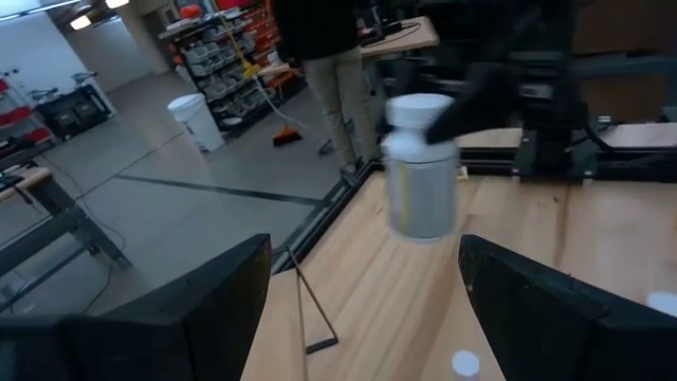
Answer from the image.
Q1. Work out which of the surface at (19, 139) and the surface at (467, 231) is closer to the camera.
A1. the surface at (467, 231)

Q2. Which of the surface at (97, 184) and the surface at (254, 326) is at the greater distance from the camera?
A2. the surface at (97, 184)

Q3. When you look at this picture and think about how far things are from the camera, which would you say is nearer, the surface at (662, 111) or the surface at (661, 162)?
A3. the surface at (661, 162)

Q4. So how far away from us is the surface at (214, 82) in this picture? Roughly is fine.
A4. 385 cm

